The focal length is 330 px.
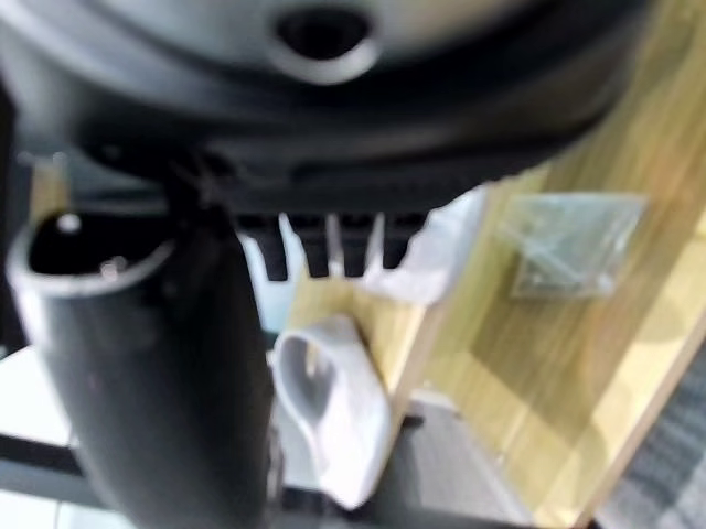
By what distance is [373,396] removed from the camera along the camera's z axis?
0.688ft

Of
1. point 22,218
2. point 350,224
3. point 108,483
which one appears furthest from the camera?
point 22,218

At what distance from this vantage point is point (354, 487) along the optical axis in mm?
206

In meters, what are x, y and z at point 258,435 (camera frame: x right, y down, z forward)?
(-0.023, 0.040, 0.084)

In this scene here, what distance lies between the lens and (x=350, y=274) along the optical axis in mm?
125

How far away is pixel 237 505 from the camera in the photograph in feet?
0.271

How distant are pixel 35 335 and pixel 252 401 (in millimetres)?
43

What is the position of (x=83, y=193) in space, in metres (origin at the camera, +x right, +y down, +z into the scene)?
(-0.045, -0.014, 0.057)

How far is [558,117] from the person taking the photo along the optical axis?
52mm

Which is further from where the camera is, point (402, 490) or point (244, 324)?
point (402, 490)

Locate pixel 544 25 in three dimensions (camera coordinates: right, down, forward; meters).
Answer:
(0.025, -0.032, 0.042)

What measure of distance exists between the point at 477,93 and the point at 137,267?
2.32 inches

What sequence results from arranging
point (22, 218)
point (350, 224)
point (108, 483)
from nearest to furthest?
1. point (108, 483)
2. point (350, 224)
3. point (22, 218)

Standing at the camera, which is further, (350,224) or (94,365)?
(350,224)

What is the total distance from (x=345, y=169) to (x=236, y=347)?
4.4 centimetres

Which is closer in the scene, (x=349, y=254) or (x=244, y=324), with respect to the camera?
(x=244, y=324)

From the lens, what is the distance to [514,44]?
0.043 meters

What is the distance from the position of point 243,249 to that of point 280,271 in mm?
40

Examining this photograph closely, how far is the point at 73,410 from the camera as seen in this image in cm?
6.2

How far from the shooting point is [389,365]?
0.209 metres

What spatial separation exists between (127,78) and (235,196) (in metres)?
0.026

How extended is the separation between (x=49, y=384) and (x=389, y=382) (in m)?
0.172

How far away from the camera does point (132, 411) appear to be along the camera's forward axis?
0.061 m
